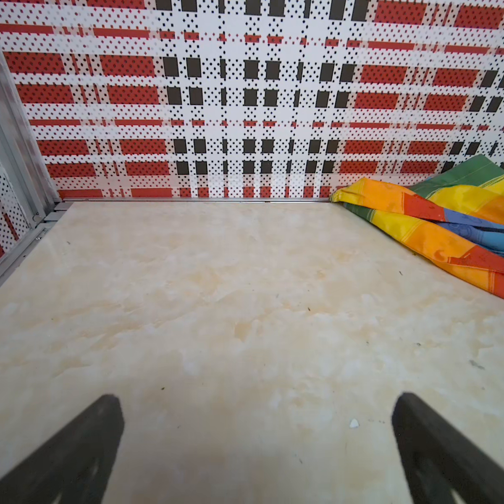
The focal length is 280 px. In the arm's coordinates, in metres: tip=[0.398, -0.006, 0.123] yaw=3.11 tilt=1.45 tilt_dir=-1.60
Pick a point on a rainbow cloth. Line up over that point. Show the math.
Rainbow cloth: at (496, 232)
Spot straight below the gripper: below the image
Error right in the image ≈ 0.313 m
Error up in the image ≈ 0.260 m
Image right, in the arm's axes = (cos(yaw), sin(yaw)) = (cos(3.11), sin(3.11)) = (-1.000, 0.032)
Image up, in the arm's axes = (-sin(yaw), cos(yaw)) = (-0.032, -1.000)
Move = error right × image right + error up × image up = 0.313 × (-1.000, 0.032) + 0.260 × (-0.032, -1.000) = (-0.321, -0.250) m
New position = tip + move = (0.398, -0.006) + (-0.321, -0.250) = (0.077, -0.256) m
Distance to move = √((-0.321)² + (-0.250)²) = 0.407 m
Lined up to begin with (within 0.02 m)? 0.407 ≥ 0.02, so no
